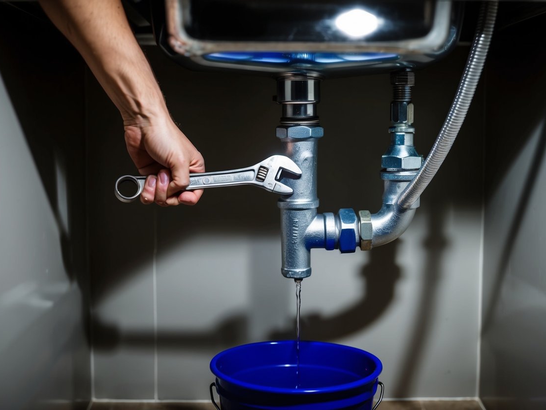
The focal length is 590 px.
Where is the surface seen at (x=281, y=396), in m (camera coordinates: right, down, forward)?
(0.01, 0.21, 0.65)

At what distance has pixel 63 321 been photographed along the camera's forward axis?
85 cm

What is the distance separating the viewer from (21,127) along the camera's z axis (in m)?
0.70

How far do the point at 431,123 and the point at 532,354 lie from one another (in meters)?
0.36

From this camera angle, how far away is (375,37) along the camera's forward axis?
1.86 ft

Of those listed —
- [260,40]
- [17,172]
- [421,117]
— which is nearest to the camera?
[260,40]

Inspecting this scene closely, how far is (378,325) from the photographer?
94 cm

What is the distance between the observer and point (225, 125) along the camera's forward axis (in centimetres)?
90

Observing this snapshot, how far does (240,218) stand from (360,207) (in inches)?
7.3

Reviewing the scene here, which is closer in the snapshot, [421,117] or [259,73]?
[259,73]

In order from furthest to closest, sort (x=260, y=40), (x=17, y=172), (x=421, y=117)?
1. (x=421, y=117)
2. (x=17, y=172)
3. (x=260, y=40)

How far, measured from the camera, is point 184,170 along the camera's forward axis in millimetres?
663

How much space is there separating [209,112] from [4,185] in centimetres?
34

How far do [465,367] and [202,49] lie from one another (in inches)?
26.8

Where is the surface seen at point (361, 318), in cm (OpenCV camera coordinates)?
(14, 18, 94)

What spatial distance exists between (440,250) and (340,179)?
7.8 inches

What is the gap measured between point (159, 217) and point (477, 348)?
552 millimetres

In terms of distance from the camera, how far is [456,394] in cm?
96

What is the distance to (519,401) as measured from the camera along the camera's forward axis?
822 millimetres

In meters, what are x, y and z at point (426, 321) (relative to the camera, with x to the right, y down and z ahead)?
(0.25, 0.19, 0.94)

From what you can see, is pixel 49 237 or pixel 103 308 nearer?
pixel 49 237

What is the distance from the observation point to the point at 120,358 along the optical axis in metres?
0.95

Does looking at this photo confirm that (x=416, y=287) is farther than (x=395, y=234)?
Yes
